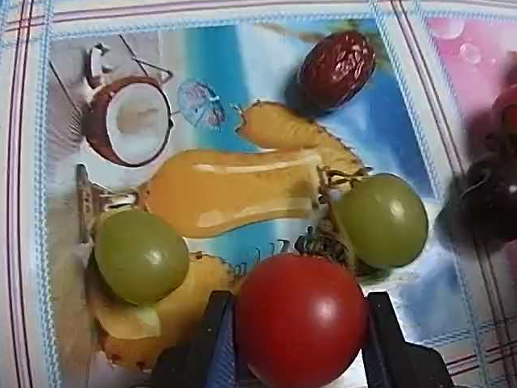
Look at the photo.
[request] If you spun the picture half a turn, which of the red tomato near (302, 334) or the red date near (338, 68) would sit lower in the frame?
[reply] The red date.
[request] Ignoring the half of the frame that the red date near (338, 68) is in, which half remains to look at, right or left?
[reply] Left.
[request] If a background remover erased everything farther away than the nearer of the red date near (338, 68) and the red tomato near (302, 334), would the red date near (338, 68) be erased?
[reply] Yes.
